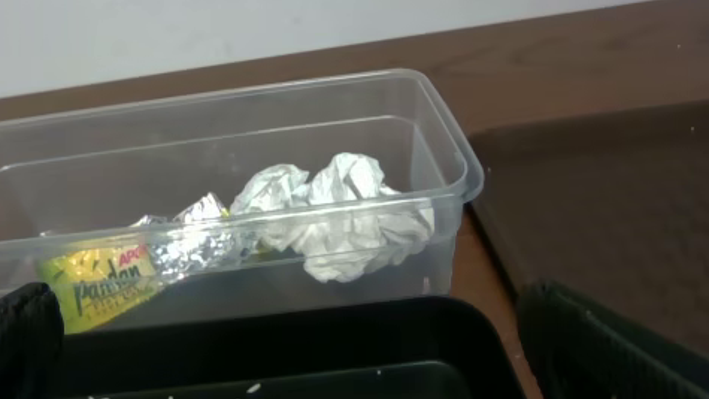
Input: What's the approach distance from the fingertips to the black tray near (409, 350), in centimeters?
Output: approximately 10.4 cm
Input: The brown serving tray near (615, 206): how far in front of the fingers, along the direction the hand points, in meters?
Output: approximately 0.198 m
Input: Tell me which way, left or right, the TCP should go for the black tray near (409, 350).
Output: right
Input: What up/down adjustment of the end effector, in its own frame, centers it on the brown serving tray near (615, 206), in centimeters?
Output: 11.3 cm down
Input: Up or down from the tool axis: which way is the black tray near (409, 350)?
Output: down
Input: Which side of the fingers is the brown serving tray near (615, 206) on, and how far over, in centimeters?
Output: 22.1 cm right
